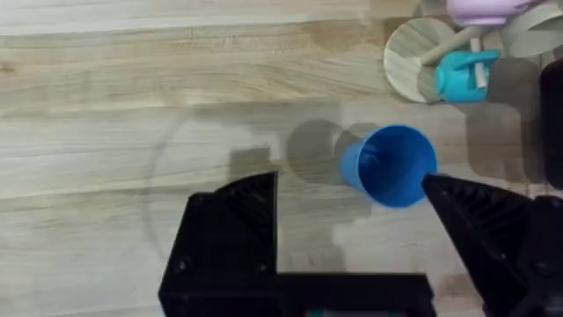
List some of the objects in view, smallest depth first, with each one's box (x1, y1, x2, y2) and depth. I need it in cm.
turquoise mug: [435, 49, 500, 103]; 31.6 cm
black object: [540, 59, 563, 189]; 35.2 cm
blue plastic cup: [340, 125, 438, 208]; 36.4 cm

